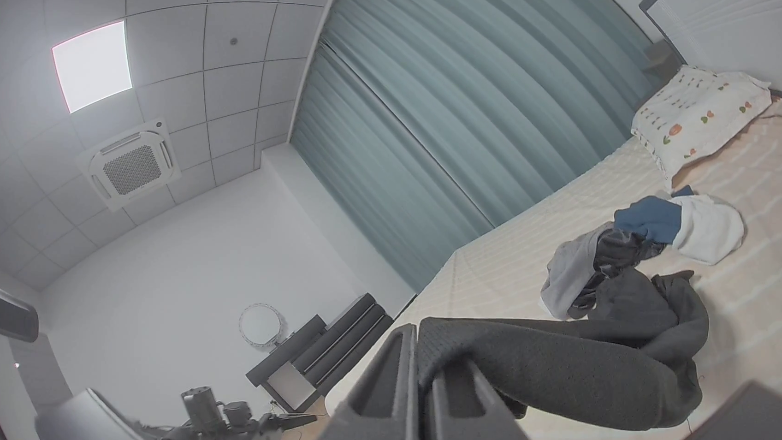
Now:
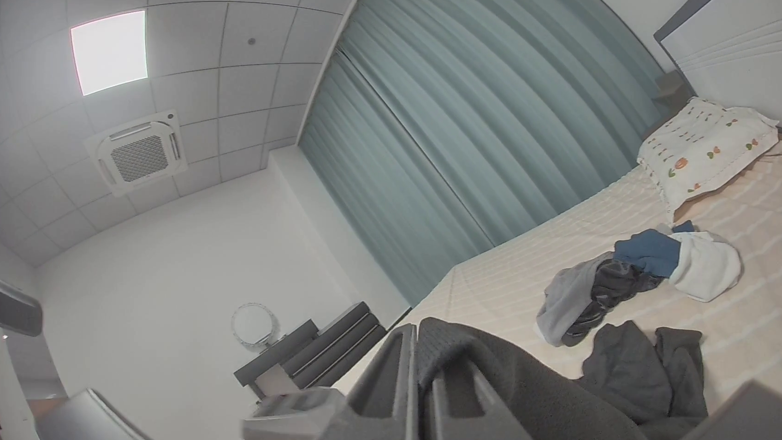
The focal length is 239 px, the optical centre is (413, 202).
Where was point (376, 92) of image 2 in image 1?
[364, 81]
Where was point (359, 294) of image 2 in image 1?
[364, 286]
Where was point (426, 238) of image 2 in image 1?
[426, 224]
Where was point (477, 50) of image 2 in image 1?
[463, 31]
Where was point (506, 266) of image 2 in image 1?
[507, 246]
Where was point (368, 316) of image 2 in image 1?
[374, 307]
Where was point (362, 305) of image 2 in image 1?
[367, 296]
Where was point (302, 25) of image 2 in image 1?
[284, 21]
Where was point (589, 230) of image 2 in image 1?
[587, 203]
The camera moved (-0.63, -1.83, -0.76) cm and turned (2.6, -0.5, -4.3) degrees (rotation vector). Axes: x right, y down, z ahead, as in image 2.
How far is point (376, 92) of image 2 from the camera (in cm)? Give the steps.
Match in image 1: (364, 81)
Lens distortion: too large to triangulate
Estimated depth ≈ 212.9 cm
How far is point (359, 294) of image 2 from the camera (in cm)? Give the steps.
Match in image 1: (364, 286)
Lens distortion: small
Corrected for the turn = (364, 286) rotated by (-2.6, 0.5, 4.3) degrees = (359, 294)
Shift in x = 359 − 359 = 0 px, too small to triangulate
Estimated depth ≈ 280.4 cm
